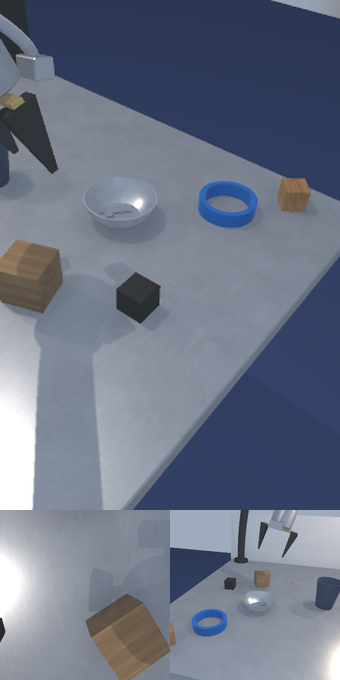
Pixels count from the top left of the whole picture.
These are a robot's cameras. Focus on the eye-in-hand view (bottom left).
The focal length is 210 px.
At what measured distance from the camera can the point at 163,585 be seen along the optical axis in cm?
25.1

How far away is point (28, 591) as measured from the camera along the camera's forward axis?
9.41 inches

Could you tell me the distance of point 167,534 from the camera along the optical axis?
0.242 m

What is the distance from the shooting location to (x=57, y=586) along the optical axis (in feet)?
0.790

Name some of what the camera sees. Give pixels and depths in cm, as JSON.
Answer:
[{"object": "block", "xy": [127, 637], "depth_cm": 19.5}]

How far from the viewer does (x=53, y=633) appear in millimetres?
249

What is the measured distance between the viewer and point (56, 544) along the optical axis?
0.234 metres

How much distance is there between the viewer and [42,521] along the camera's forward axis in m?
0.229

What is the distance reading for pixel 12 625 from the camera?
9.58 inches

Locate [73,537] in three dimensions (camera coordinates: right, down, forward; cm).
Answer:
(-1.2, -6.4, 23.4)
